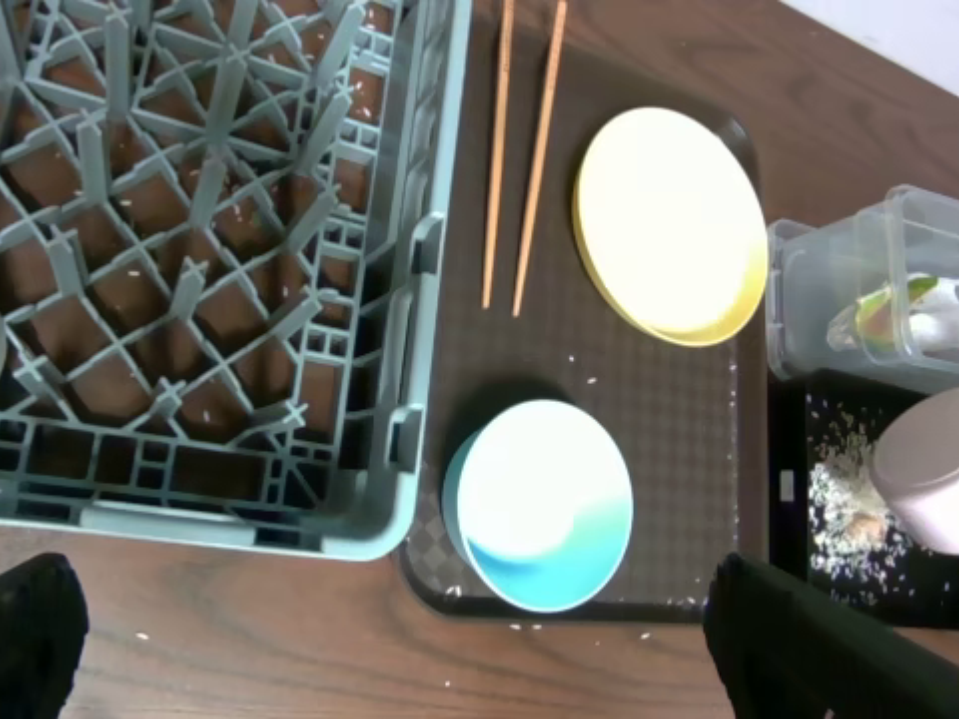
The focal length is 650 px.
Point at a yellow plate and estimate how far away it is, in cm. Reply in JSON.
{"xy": [668, 212], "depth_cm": 50.0}
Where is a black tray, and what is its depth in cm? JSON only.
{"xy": [676, 398], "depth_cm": 48.1}
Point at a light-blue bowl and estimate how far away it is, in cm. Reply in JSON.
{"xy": [548, 582], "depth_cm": 39.0}
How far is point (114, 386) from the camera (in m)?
0.332
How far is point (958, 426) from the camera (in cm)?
41.7
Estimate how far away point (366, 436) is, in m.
0.340
